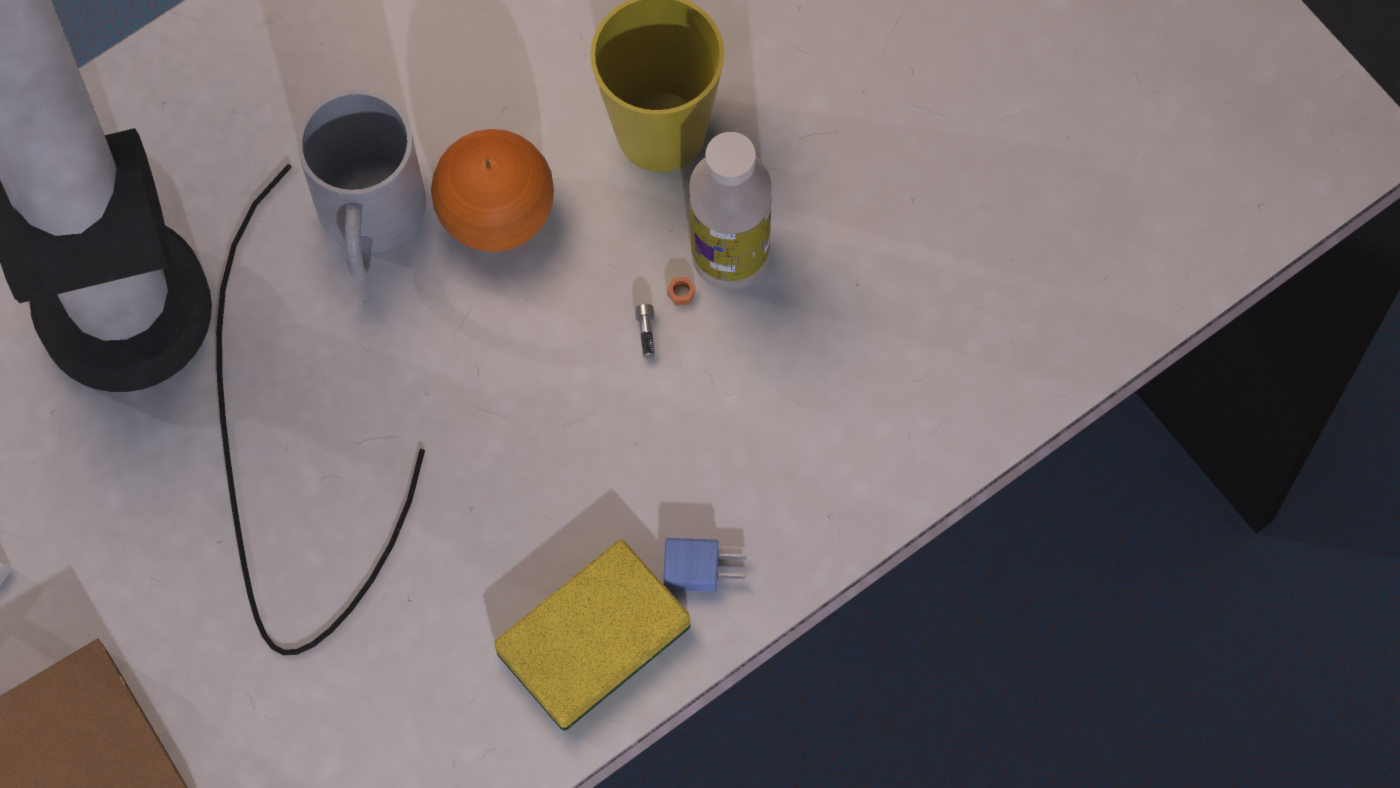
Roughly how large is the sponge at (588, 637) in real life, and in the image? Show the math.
Actual size ≈ 10.5 cm
Edge pixels: (526, 688), (658, 580)
Size in the image = √((658 - 526)² + (688 - 580)²) = 171 px
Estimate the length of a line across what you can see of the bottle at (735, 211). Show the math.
Actual size ≈ 4.9 cm
Edge pixels: (690, 211), (770, 211)
Size in the image = 770 - 690 = 80 px
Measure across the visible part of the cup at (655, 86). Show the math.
Actual size ≈ 7.7 cm
Edge pixels: (598, 86), (717, 86)
Size in the image = 717 - 598 = 119 px
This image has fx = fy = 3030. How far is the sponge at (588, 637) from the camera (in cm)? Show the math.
Distance = focal length × actual size / size in the image = 3030 × 10.5 / 171 = 186.1 cm
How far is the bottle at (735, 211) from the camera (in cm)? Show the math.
Distance = focal length × actual size / size in the image = 3030 × 4.9 / 80 = 185.6 cm
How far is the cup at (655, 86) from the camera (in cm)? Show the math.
Distance = focal length × actual size / size in the image = 3030 × 7.7 / 119 = 196.1 cm
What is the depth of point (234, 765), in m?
1.852
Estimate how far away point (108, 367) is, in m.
1.905
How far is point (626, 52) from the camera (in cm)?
194.6
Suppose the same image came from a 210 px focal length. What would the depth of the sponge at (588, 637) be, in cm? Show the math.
Distance = focal length × actual size / size in the image = 210 × 10.5 / 171 = 12.9 cm
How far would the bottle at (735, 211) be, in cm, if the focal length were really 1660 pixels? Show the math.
Distance = focal length × actual size / size in the image = 1660 × 4.9 / 80 = 101.7 cm
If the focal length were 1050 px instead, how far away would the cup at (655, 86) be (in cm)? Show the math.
Distance = focal length × actual size / size in the image = 1050 × 7.7 / 119 = 67.9 cm
